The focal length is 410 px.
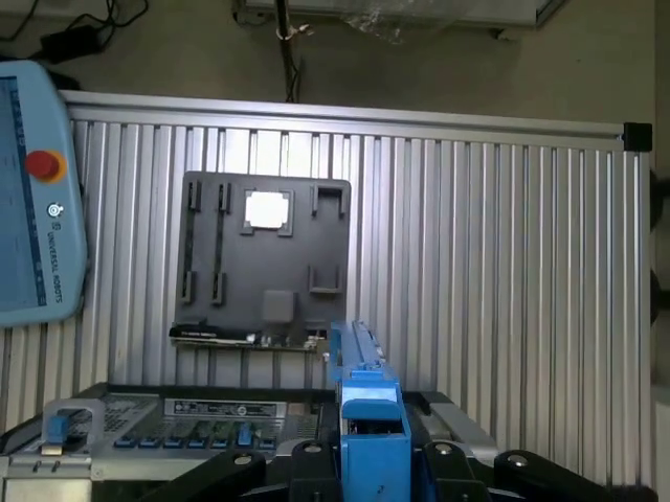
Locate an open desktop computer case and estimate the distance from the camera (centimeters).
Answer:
[157,419], 43.3 centimeters

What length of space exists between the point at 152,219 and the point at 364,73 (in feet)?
3.619

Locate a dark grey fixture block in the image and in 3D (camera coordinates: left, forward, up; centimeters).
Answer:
[262,272], at (8.7, 50.0, -2.0)

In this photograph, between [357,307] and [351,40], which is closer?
[357,307]

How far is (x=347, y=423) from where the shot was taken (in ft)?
0.367

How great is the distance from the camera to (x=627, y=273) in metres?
0.553

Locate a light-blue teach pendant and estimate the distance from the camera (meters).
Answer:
(30, 210), 0.458 meters

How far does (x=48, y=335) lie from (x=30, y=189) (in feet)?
0.563

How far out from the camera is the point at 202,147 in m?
0.510

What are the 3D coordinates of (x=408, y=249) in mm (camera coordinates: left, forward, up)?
(-95, 524, 8)

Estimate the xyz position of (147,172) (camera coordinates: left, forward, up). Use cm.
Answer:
(22.9, 50.2, 10.3)

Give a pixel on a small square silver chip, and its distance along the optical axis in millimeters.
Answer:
[266,210], 494 millimeters

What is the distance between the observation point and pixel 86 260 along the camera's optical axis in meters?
0.467

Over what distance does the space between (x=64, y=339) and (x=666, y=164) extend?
1636mm

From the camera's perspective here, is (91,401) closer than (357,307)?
Yes

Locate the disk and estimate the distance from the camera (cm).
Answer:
(371,438), 10.3 cm

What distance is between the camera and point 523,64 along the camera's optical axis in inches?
57.03

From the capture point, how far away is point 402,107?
1.395m

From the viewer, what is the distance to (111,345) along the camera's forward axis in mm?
489

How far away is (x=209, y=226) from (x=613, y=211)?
53.4 centimetres

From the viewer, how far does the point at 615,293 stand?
0.549 m

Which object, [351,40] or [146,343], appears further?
[351,40]
